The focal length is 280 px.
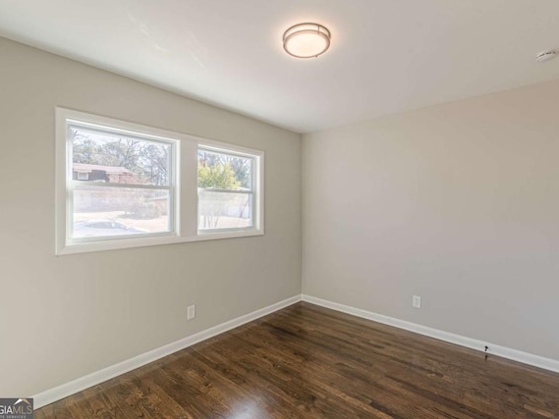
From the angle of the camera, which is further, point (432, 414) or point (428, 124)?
point (428, 124)

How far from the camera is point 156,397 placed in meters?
2.11

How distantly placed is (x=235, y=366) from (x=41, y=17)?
287cm

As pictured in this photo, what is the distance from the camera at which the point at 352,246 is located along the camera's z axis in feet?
12.4

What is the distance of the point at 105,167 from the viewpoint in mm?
2413

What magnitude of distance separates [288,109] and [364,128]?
3.59 ft

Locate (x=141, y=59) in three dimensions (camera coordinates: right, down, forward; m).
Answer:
(-1.05, -1.14, 2.16)

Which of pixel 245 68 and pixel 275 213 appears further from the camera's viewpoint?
pixel 275 213

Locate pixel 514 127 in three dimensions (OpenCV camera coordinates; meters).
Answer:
(2.22, -0.78, 2.62)

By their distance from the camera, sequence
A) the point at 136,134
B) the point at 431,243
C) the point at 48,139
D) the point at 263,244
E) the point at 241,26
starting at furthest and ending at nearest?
the point at 263,244 > the point at 431,243 > the point at 136,134 > the point at 48,139 > the point at 241,26

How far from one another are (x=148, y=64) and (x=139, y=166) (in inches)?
35.0

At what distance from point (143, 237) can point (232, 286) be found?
1.19 metres

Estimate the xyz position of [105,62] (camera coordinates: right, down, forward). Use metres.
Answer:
(-1.35, -1.15, 2.22)

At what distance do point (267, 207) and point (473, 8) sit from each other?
279 centimetres

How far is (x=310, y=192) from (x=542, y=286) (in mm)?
2736

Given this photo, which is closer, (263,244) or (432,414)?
(432,414)

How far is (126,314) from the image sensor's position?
2472mm

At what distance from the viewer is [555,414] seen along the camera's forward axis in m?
1.91

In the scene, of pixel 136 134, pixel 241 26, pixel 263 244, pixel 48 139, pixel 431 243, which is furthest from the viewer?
pixel 263 244

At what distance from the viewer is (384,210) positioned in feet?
11.4

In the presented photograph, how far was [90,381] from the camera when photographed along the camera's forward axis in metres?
2.25

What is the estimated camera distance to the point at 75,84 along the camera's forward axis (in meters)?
2.19

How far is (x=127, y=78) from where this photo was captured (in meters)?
2.46
